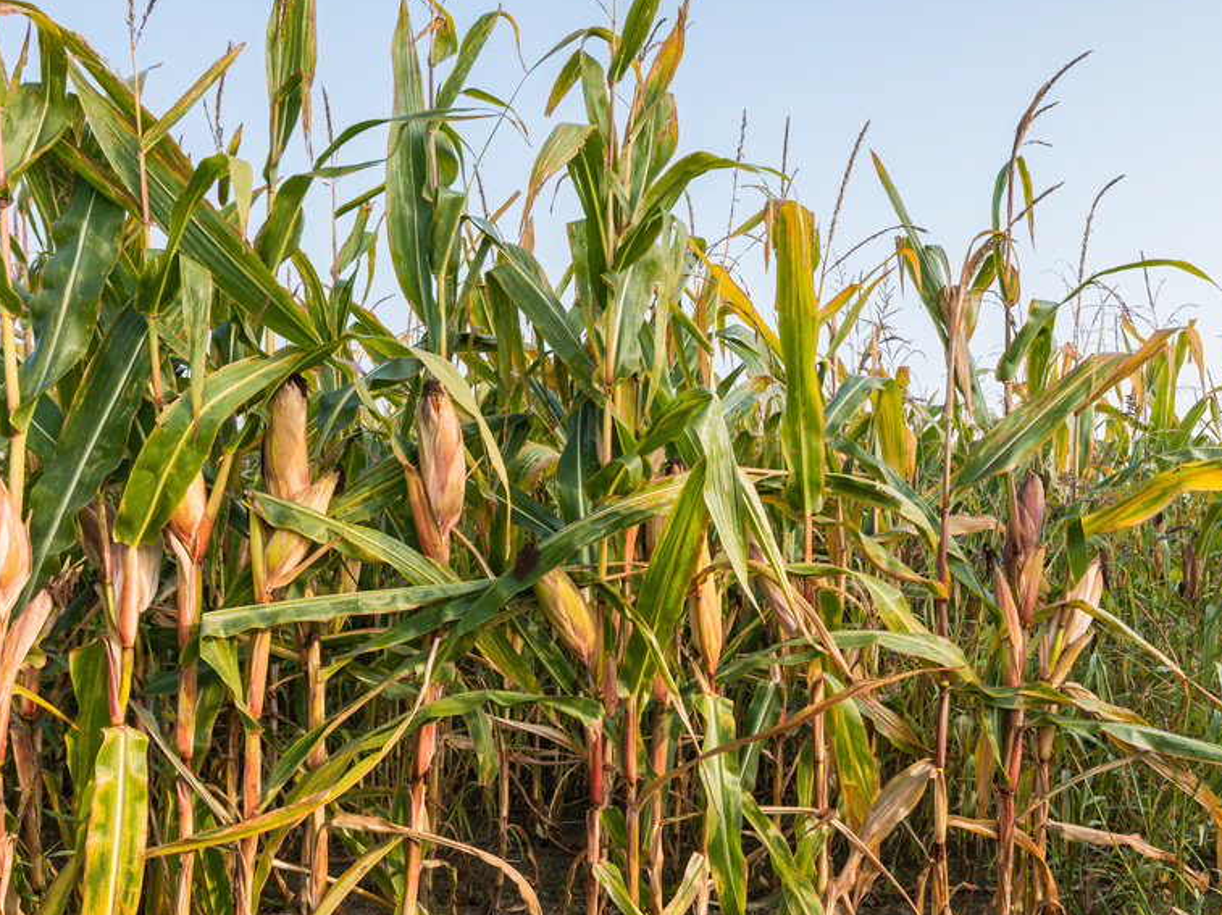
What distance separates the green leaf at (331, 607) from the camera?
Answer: 1.54 m.
